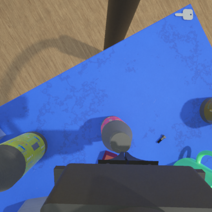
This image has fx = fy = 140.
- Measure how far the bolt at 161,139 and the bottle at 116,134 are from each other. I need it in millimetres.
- Best guess: 176 mm.
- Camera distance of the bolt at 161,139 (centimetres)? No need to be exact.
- 33 cm.
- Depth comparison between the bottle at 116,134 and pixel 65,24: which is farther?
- Pixel 65,24.
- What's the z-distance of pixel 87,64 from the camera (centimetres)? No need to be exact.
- That's 32 cm.
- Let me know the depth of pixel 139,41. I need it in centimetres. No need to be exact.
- 33 cm, roughly.
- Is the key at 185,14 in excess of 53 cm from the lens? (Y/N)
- N.
